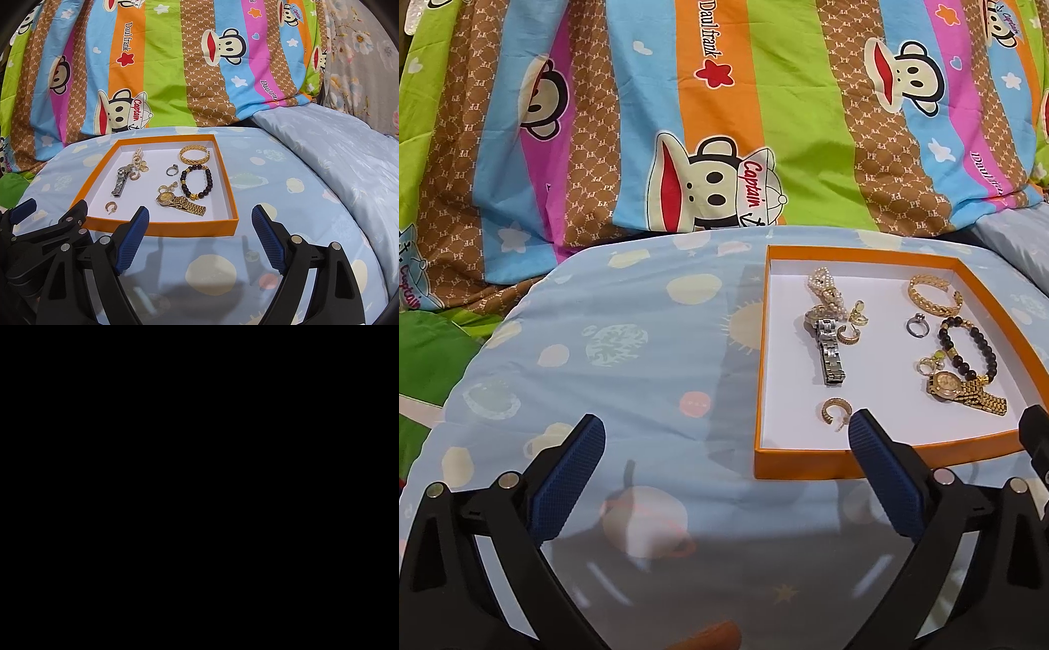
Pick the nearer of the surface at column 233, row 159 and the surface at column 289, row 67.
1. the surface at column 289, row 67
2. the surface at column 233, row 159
2.
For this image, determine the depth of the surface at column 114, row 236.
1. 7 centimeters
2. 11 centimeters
1.
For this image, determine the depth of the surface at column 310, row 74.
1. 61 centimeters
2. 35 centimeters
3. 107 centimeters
1.
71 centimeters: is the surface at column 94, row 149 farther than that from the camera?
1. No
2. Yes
1.
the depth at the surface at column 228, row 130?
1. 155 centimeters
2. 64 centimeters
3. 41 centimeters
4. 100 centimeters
3.
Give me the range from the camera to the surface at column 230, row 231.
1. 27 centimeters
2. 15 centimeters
2.
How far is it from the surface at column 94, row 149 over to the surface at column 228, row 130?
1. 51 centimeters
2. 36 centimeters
2.
